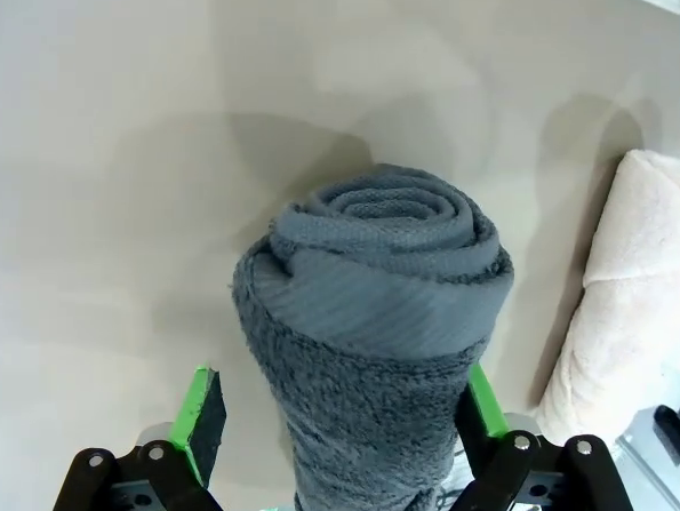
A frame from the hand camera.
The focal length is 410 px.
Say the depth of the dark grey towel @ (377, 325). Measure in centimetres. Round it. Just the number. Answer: 10
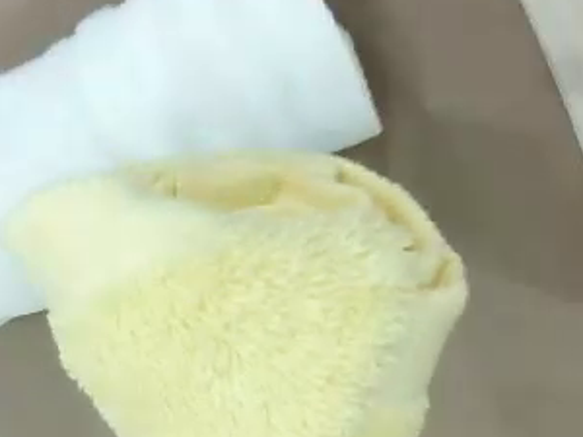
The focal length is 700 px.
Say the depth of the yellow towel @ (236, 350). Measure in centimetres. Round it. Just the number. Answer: 11
